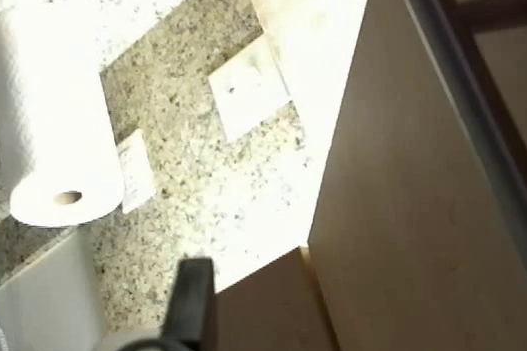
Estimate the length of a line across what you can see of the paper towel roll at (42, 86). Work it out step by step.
Real size: about 32.2 cm
Endpoints: (25, 7), (72, 224)
Apparent size = sqrt((72 - 25)^2 + (224 - 7)^2) = 222 px
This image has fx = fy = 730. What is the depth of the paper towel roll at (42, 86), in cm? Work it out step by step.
Distance from the camera = focal length * real size / apparent size = 730 * 32.2 / 222 = 105.9 cm
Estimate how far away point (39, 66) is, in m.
1.03
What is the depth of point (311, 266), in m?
0.55
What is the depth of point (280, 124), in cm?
98.8
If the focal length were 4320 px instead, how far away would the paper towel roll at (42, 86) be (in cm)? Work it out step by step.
Distance from the camera = focal length * real size / apparent size = 4320 * 32.2 / 222 = 626.6 cm
